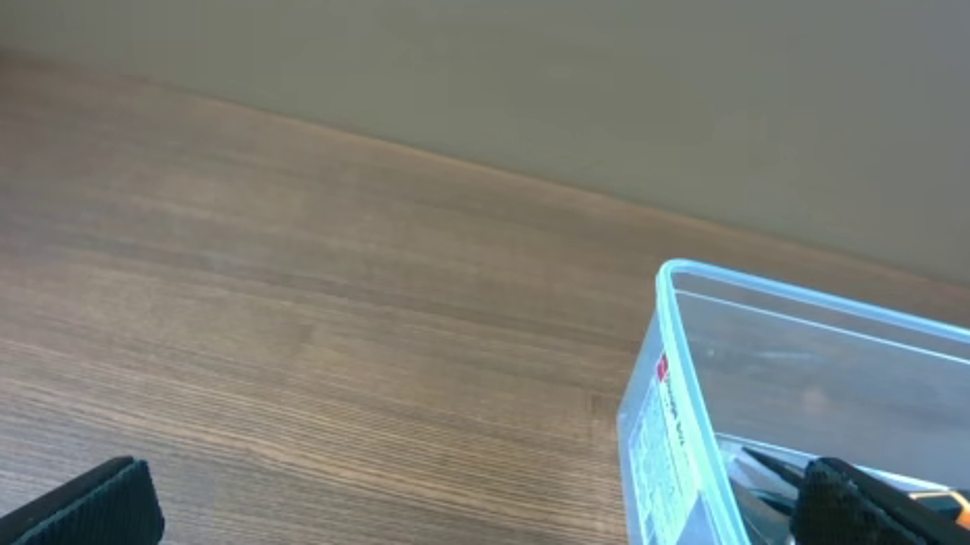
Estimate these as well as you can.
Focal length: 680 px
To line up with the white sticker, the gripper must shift right.
